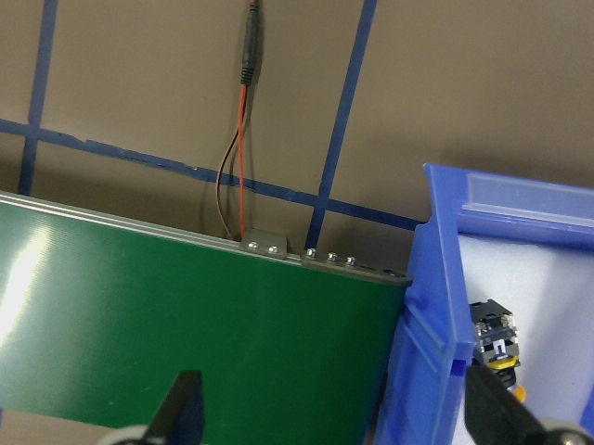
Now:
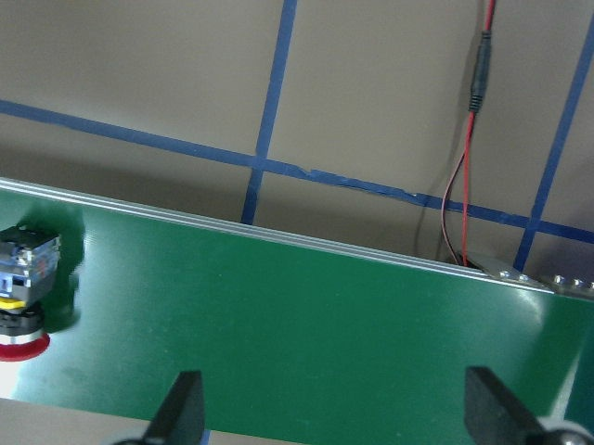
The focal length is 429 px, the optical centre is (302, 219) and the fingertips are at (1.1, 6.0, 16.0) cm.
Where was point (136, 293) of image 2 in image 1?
out of view
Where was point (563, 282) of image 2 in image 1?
[316, 255]
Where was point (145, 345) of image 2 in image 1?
out of view
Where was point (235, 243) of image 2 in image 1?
out of view
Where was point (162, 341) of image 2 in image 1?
out of view
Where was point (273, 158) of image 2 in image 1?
[46, 128]
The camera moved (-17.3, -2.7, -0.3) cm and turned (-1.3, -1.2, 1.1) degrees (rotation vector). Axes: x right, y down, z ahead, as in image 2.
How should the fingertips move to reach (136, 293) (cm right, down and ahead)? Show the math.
Match in image 1: out of view, so can't triangulate
Estimated depth ~ 28.8 cm
Right of the camera = (x - centre x) * depth / focal length = (136 - 302) * 28.8 / 429 = -11.1 cm
Down from the camera = (y - centre y) * depth / focal length = (293 - 219) * 28.8 / 429 = 5.0 cm
Offset = (right, down, depth) - fingertips = (-11.1, 5.0, 28.8) - (1.1, 6.0, 16.0) = (-12.2, -1.0, 12.8) cm
Between the fingers? no
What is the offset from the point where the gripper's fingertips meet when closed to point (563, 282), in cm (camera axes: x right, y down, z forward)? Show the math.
Match in image 1: (316, 255)
Lens distortion: small
Without the rotation = (316, 255) rotated by (1.3, 1.2, -1.1) degrees = (326, 245)
Shift in x = 326 - 563 = -237 px
Pixels from centre = 326 - 302 = 24 px
Depth = (focal length * move right - pixels from centre * move ahead) / shift = (429 * (-17.3) - 24 * (-0.3)) / (-237) = (-7421.7 - (-7.2)) / (-237) = -7414.5 / (-237) = 31.3 cm
Right of the camera = (x - centre x) * depth / focal length = (563 - 302) * 31.3 / 429 = 19.0 cm
Down from the camera = (y - centre y) * depth / focal length = (282 - 219) * 31.3 / 429 = 4.6 cm
Offset = (right, down, depth) - fingertips = (19.0, 4.6, 31.3) - (1.1, 6.0, 16.0) = (17.9, -1.4, 15.3) cm
Between the fingers? no
